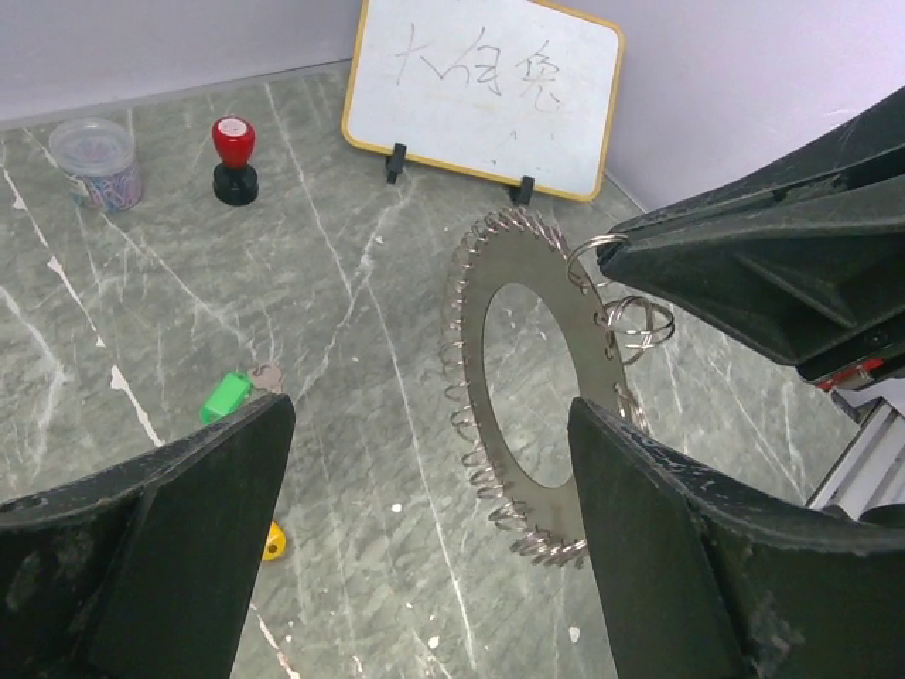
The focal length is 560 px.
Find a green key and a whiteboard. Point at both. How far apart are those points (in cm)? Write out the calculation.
Green key: at (234, 388), depth ≈ 42.7 cm
Whiteboard: at (495, 91), depth ≈ 61.2 cm
Offset across the image ≈ 38.2 cm
Depth offset = 61.2 - 42.7 = 18.5 cm
Straight-line distance = √(offset across the image² + depth offset²) = √(38.2² + 18.5²) = 42.4 cm
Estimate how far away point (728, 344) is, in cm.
61.8
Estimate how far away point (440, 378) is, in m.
0.489
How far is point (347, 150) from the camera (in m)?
0.610
